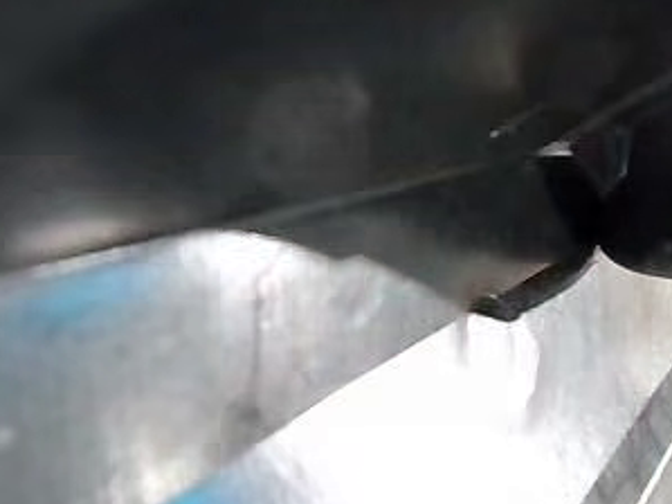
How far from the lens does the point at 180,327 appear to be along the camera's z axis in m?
0.062

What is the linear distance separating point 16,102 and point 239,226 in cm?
2.6

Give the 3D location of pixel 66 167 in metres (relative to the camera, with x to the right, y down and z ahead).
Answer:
(-0.019, -0.006, 0.050)

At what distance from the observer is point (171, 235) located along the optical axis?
0.064m

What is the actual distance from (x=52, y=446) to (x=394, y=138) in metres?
0.039

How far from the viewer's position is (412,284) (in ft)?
0.263

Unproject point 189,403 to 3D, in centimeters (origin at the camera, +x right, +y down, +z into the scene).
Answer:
(-1.3, 1.3, 6.0)

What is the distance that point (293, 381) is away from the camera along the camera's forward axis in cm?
6.7

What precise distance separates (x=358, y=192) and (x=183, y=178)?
0.022m

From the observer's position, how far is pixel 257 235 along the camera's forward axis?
0.068 m

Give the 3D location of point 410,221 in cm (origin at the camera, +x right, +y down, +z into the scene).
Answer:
(0.9, -0.4, 8.2)

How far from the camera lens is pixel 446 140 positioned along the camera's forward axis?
68 mm

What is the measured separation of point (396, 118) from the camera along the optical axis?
2.41 inches

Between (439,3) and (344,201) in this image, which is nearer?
(439,3)

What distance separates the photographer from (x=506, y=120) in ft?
0.225

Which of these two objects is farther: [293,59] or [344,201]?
[344,201]

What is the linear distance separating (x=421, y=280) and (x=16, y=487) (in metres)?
0.047

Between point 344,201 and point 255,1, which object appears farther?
point 344,201

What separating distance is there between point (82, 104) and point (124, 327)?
21 millimetres

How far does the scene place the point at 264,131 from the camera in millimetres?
56
